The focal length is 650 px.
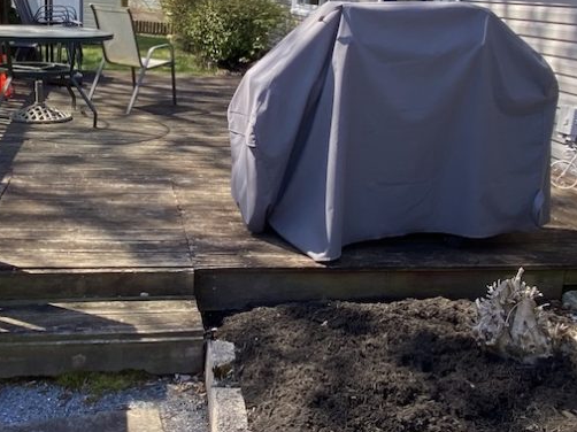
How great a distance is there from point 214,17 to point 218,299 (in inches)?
294

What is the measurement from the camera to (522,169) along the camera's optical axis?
313cm

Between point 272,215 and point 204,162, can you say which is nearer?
point 272,215

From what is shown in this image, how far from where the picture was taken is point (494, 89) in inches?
116

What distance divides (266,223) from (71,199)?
3.50ft

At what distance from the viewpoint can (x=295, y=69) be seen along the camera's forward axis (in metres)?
2.78

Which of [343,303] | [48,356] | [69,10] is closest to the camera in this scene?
[48,356]

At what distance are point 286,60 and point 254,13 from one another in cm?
707

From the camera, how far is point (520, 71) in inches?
118

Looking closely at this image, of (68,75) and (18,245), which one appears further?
(68,75)

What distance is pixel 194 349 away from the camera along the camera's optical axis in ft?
8.11

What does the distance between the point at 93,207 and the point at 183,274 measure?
0.84 m

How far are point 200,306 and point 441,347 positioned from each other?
3.22 feet

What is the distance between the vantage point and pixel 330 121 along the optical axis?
2.78m

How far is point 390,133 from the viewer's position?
288 cm

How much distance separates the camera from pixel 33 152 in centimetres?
413

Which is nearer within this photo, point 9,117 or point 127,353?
point 127,353

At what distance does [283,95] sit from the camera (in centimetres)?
280

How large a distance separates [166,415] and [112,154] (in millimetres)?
2383

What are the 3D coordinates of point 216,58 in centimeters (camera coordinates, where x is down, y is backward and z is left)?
(-238, -952, 108)

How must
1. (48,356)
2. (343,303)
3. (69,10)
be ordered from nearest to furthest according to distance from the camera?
(48,356) < (343,303) < (69,10)

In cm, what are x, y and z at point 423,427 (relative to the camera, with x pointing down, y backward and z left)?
(65, -216, -41)

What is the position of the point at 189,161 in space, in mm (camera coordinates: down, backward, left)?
(-369, -4301, 672)
